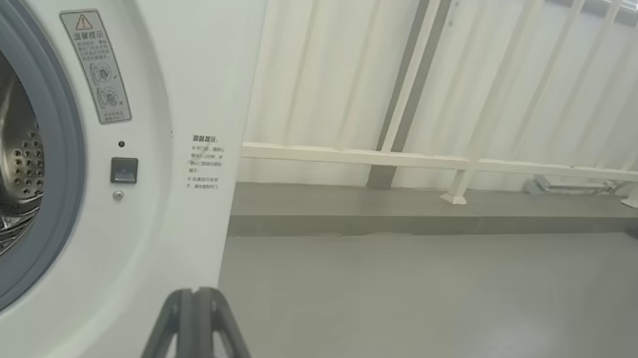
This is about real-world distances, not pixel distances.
Measured point to point, point (482, 150) and point (635, 315) are 0.6 m apart.
The nearer to the camera, of point (482, 150) and point (306, 300), is point (306, 300).
Measured in 3D, the distance from point (588, 176) to point (584, 22) is 0.6 m.
The distance from the camera to point (523, 119) is 1.6 m.
The distance separating point (600, 266) and point (523, 119) is roughly 0.5 m.
Relative to the camera, point (584, 22) sits at a depth of 1.6 m.
The scene depth at point (600, 266) is 1.6 m.
